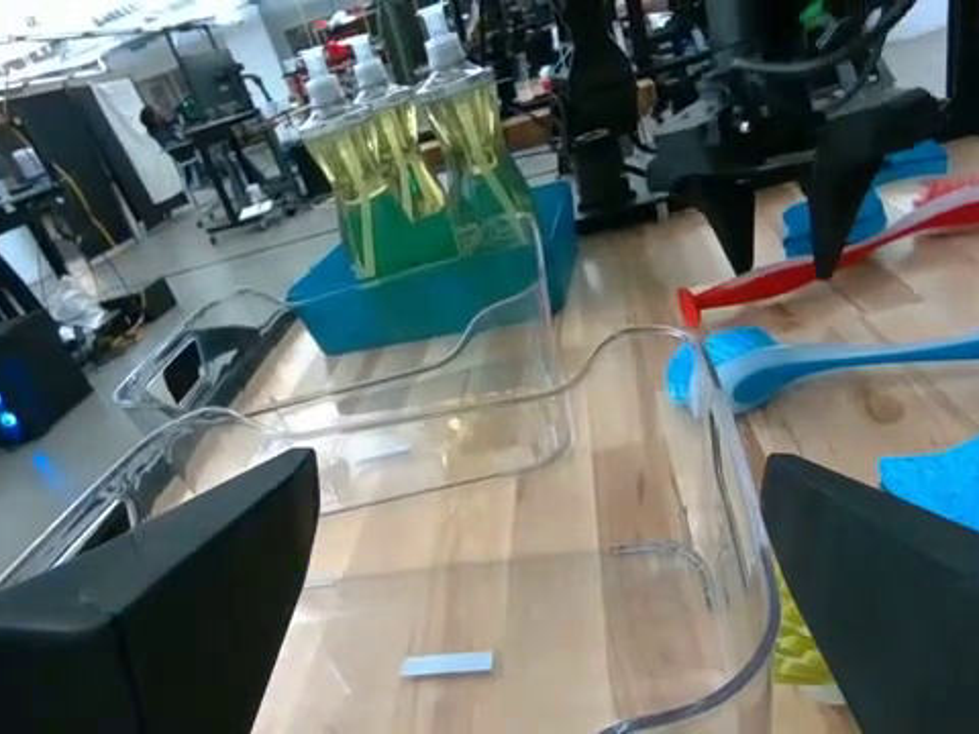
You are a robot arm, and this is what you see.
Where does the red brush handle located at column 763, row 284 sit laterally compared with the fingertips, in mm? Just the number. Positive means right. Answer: 183
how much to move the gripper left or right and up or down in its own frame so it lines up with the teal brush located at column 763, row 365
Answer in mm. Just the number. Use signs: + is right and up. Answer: [140, -67]
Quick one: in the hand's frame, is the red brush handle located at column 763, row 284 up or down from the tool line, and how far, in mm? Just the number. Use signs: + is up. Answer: -47
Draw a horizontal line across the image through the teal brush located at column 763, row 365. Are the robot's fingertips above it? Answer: no
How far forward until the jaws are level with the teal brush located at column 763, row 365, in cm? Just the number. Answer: 25.4
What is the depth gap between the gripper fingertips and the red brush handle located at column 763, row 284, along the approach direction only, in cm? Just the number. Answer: 37.5
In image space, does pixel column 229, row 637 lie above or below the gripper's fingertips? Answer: below
